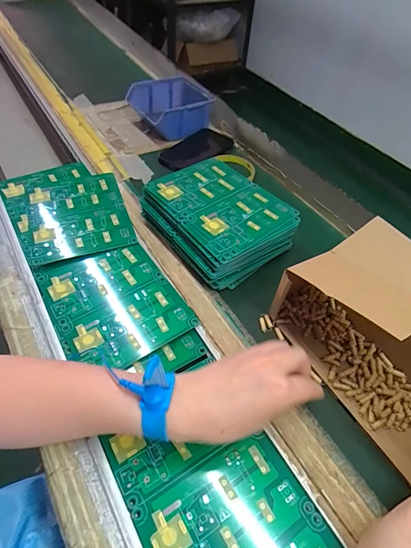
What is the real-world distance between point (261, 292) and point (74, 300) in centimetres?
23.6

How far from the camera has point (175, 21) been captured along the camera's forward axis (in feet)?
6.333

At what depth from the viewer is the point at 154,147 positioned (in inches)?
25.03

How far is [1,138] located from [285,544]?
1.260 metres

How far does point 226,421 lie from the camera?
0.271 metres

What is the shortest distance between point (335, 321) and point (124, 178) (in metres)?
0.394

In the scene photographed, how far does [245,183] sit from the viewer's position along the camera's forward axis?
0.491 meters

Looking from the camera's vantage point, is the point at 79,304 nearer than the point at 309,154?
Yes

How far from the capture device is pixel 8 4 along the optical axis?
4.041 feet

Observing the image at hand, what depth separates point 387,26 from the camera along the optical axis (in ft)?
5.485

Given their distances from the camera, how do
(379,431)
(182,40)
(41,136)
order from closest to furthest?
(379,431) → (41,136) → (182,40)

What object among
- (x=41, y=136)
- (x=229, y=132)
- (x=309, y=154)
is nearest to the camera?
(x=229, y=132)

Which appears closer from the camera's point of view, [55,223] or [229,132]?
[55,223]

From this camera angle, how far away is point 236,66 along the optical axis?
2.333m

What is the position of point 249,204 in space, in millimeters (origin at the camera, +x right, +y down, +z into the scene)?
(59, -93, 461)

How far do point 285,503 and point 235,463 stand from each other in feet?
0.174

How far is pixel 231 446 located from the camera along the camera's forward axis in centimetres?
32.9

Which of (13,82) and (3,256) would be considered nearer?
(3,256)

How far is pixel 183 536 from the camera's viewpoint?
0.287 m

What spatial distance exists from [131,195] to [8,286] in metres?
0.224

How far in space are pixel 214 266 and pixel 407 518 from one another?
274 mm

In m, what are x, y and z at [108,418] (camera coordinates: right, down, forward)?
(-0.078, 0.115, 0.280)

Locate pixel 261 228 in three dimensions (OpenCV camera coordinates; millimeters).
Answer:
(70, -57, 434)
